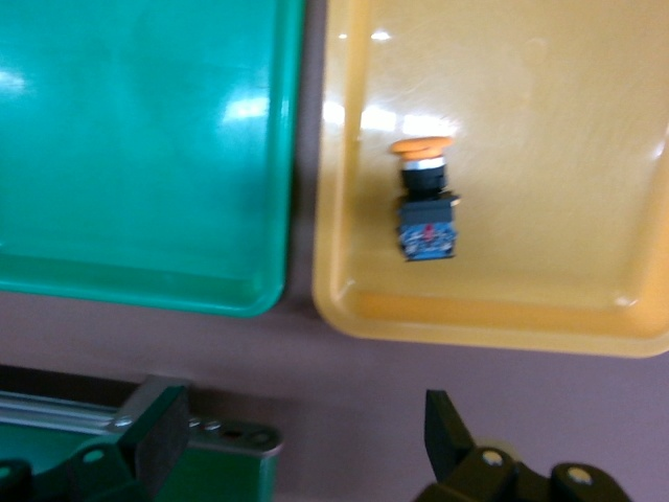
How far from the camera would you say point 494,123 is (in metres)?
0.271

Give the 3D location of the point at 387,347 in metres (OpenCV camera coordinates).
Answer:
(0.039, 0.074, 0.313)

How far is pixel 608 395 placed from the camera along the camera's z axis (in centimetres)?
31.7

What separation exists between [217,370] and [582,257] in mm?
290

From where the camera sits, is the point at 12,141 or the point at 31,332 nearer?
the point at 12,141

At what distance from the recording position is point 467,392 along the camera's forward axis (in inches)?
12.59

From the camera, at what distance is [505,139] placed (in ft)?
0.897

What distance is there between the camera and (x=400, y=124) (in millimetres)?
274

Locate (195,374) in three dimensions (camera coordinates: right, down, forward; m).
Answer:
(-0.113, 0.098, 0.324)

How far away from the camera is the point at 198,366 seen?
1.056 ft

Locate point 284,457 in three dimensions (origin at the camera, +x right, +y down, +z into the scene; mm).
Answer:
(-44, 173, 340)

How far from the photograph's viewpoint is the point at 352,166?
0.912ft

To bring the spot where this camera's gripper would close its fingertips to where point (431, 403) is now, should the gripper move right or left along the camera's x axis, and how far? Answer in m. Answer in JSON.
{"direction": "right", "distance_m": 0.043}

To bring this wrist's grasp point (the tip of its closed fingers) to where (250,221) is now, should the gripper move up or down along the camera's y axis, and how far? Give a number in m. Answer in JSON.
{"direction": "up", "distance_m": 0.083}

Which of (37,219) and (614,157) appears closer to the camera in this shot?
(614,157)

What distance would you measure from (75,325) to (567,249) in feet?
1.240

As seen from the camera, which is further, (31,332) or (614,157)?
(31,332)

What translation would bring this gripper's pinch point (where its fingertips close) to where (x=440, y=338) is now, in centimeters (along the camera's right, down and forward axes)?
(8.4, 0.1, 12.1)

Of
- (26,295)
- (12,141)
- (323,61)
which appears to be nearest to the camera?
(323,61)

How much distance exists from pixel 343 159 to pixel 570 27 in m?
0.166

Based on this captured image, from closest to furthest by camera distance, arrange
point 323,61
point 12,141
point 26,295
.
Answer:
1. point 323,61
2. point 12,141
3. point 26,295

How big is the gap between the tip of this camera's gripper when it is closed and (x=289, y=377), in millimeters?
165

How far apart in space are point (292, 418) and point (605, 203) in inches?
11.29

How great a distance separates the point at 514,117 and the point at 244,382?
0.918ft

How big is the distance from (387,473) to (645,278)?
0.252m

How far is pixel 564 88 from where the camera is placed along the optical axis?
0.264m

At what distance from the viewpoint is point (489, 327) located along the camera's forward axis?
0.285 m
